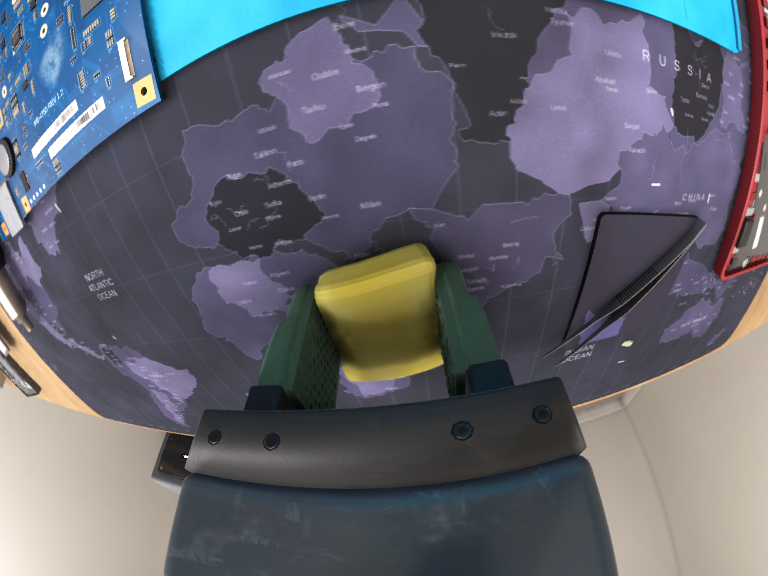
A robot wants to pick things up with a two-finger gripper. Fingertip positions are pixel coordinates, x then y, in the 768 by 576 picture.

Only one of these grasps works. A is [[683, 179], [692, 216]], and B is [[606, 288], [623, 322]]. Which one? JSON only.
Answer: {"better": "B", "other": "misses"}

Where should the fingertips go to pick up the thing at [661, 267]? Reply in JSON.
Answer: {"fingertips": [[623, 276], [637, 307]]}

